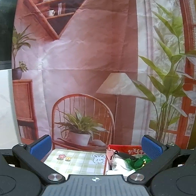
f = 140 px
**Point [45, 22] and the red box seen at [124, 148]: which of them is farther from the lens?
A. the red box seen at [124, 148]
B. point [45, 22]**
B.

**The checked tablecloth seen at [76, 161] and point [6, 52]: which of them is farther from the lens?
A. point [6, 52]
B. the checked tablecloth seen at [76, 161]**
A.

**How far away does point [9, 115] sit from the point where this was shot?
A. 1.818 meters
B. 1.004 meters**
B.

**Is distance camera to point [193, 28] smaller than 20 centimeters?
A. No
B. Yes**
A.

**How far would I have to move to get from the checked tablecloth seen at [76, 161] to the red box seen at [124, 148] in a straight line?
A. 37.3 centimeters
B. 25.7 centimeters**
B.

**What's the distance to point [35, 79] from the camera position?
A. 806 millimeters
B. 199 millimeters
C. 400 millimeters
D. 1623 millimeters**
A.

